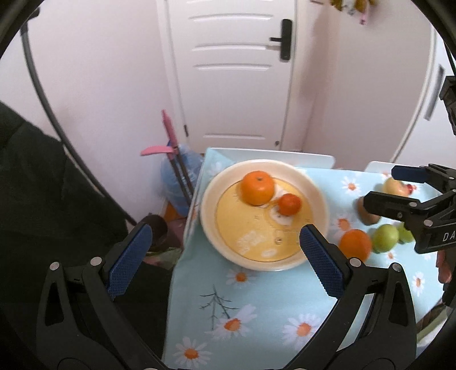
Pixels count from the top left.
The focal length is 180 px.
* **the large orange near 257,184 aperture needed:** 5.4 centimeters
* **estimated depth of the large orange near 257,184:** 26.5 centimeters
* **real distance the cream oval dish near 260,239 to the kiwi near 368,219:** 20.8 centimeters
